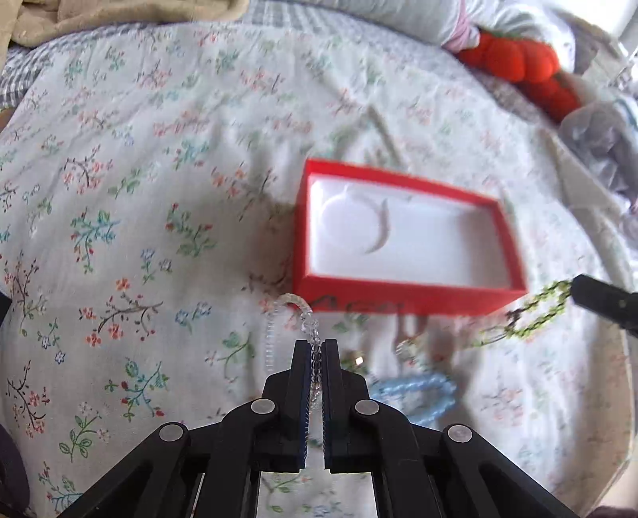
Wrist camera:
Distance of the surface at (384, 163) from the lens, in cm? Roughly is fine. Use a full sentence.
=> From the lens, the surface at (384, 163) is about 29 cm away.
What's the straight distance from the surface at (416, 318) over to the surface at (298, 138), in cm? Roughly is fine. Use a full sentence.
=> From the surface at (416, 318) to the surface at (298, 138) it is 21 cm.
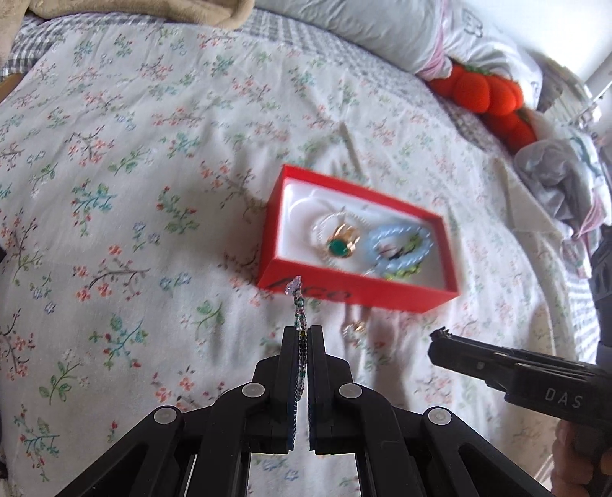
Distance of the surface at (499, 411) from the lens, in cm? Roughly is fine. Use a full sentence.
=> From the lens, the surface at (499, 411) is about 26 cm away.
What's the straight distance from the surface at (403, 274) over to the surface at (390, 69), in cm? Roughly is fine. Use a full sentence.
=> From the surface at (403, 274) to the surface at (390, 69) it is 63 cm.
